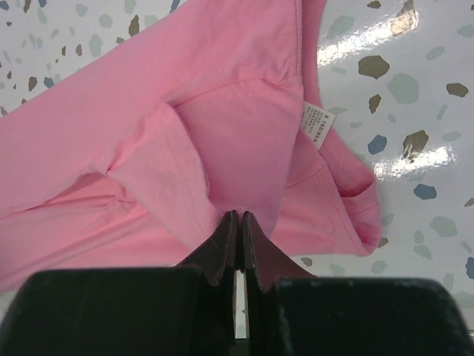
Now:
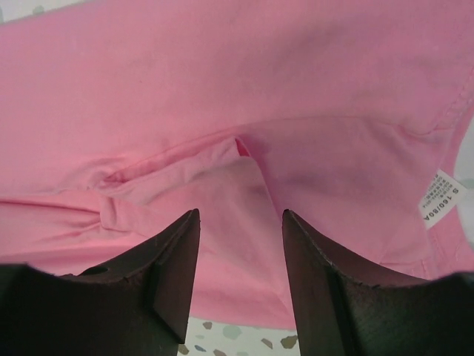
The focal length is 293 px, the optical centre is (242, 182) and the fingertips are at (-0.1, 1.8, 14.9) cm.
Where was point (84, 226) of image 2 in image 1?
[107, 205]
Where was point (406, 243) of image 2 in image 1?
[306, 161]
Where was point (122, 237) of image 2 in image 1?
[133, 209]
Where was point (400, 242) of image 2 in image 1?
[303, 161]
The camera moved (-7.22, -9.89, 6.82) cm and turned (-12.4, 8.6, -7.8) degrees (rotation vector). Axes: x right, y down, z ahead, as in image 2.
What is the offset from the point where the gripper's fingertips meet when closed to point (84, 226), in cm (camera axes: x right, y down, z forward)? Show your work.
Match in image 1: (107, 205)
Lens distortion: small
Without the rotation = (107, 205) rotated by (12.4, -8.6, 7.8) degrees = (49, 117)
Shift in y = 117 − 226 = -109 px
Pixels from centre = 117 − 182 = -65 px
Depth = (focal length × move down − pixels from centre × move ahead) / shift = (293 × (-9.89) − (-65) × 6.82) / (-109) = (-2897.77 − (-443.3)) / (-109) = -2454.47 / (-109) = 22.5 cm
Right of the camera ≈ -12.3 cm
Down from the camera ≈ 3.4 cm
Offset = (right, down, depth) − fingertips = (-12.3, 3.4, 22.5) − (-0.1, 1.8, 14.9) = (-12.2, 1.6, 7.6) cm
Is that point where the fingertips would close? no
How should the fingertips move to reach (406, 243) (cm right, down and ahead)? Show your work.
Match in image 1: (306, 161)
Lens distortion: small
Without the rotation = (306, 161) rotated by (12.4, -8.6, 7.8) degrees = (269, 103)
Shift in y = 103 − 243 = -140 px
Pixels from centre = 103 − 182 = -79 px
Depth = (focal length × move down − pixels from centre × move ahead) / shift = (293 × (-9.89) − (-79) × 6.82) / (-140) = (-2897.77 − (-538.78)) / (-140) = -2358.99 / (-140) = 16.8 cm
Right of the camera ≈ 9.5 cm
Down from the camera ≈ 3.6 cm
Offset = (right, down, depth) − fingertips = (9.5, 3.6, 16.8) − (-0.1, 1.8, 14.9) = (9.6, 1.8, 1.9) cm
Is that point where the fingertips would close? no
